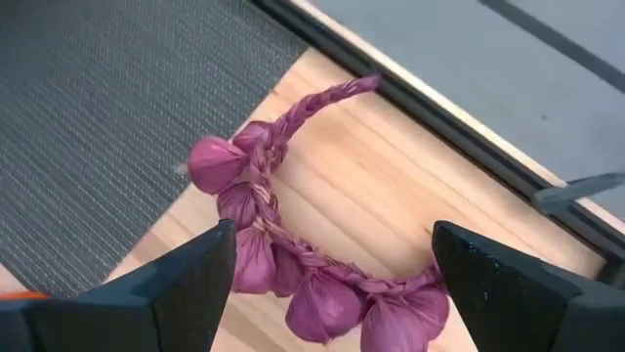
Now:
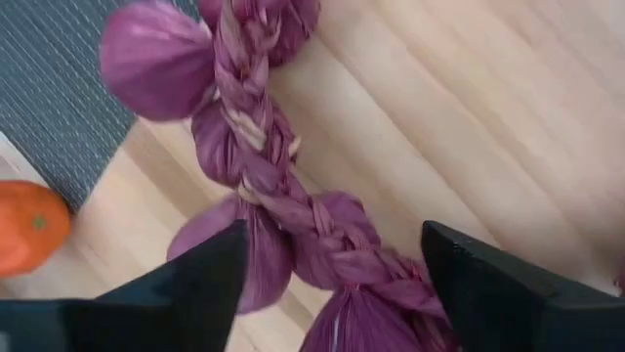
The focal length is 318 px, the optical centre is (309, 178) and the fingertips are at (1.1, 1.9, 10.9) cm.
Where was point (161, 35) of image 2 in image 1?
[224, 150]
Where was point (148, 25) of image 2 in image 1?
[219, 145]
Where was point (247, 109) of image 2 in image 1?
[263, 184]
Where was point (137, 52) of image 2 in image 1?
[212, 155]
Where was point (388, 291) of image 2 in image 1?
[331, 270]
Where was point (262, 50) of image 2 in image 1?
[270, 161]
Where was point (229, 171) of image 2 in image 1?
[242, 221]
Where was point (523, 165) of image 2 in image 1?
[383, 223]
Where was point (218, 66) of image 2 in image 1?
[251, 164]
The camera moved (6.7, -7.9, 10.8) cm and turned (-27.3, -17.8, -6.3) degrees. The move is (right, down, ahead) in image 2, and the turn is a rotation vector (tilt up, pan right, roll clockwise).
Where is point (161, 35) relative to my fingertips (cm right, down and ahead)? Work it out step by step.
In image 1: (224, 150)
Lens distortion: small
With the camera's turn undone = (224, 150) rotated by (27.3, 17.8, 6.3) degrees = (334, -25)
Shift in x = 334 - 161 = 173 px
Pixels from centre = 334 - 309 = 25 px
Depth = (focal length * move right - pixels from centre * move ahead) / shift = (318 * 6.7 - 25 * 10.8) / 173 = (2130.6 - 270) / 173 = 1860.6 / 173 = 10.8 cm
Right of the camera = (x - centre x) * depth / focal length = (161 - 309) * 10.8 / 318 = -5.0 cm
Down from the camera = (y - centre y) * depth / focal length = (35 - 178) * 10.8 / 318 = -4.9 cm
Offset = (right, down, depth) - fingertips = (-5.0, -4.9, 10.8) - (1.1, 1.9, 10.9) = (-6.1, -6.8, -0.1) cm
Between the fingers? no
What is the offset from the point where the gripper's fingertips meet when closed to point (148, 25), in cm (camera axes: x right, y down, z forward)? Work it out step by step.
In image 1: (219, 145)
Lens distortion: small
With the camera's turn undone = (219, 145) rotated by (27.3, 17.8, 6.3) degrees = (329, -32)
Shift in x = 329 - 148 = 181 px
Pixels from centre = 329 - 309 = 20 px
Depth = (focal length * move right - pixels from centre * move ahead) / shift = (318 * 6.7 - 20 * 10.8) / 181 = (2130.6 - 216) / 181 = 1914.6 / 181 = 10.6 cm
Right of the camera = (x - centre x) * depth / focal length = (148 - 309) * 10.6 / 318 = -5.4 cm
Down from the camera = (y - centre y) * depth / focal length = (25 - 178) * 10.6 / 318 = -5.1 cm
Offset = (right, down, depth) - fingertips = (-5.4, -5.1, 10.6) - (1.1, 1.9, 10.9) = (-6.5, -7.0, -0.3) cm
Between the fingers? no
